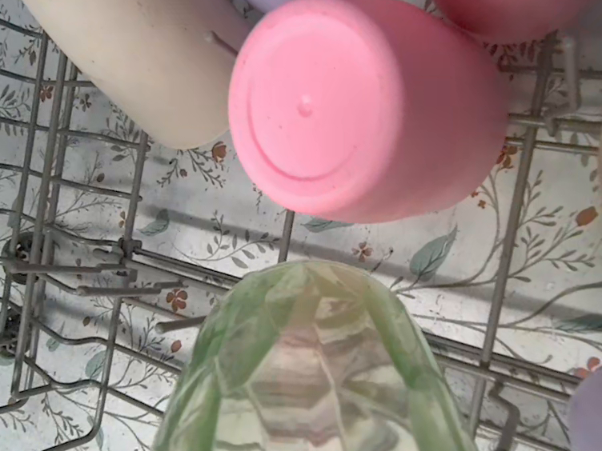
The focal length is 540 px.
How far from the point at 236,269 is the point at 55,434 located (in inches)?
7.63

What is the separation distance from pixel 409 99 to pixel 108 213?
0.29 m

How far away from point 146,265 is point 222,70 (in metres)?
0.16

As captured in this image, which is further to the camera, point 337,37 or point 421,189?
point 421,189

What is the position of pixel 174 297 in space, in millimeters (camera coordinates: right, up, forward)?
(-82, -45, 355)

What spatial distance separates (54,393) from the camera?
40.2 centimetres

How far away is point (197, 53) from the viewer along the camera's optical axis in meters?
0.24

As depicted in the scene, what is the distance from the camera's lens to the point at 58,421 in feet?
1.30

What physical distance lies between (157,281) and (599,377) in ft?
0.91

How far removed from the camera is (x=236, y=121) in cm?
16.9

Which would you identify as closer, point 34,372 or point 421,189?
point 421,189

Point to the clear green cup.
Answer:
[310, 406]

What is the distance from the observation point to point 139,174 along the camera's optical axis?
0.33 m

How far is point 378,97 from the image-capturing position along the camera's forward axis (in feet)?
0.47

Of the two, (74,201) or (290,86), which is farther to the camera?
(74,201)

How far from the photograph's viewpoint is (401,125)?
14.5 cm

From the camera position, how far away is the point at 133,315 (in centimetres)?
37.0

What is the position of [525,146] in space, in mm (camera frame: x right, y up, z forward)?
(109, 36, 258)
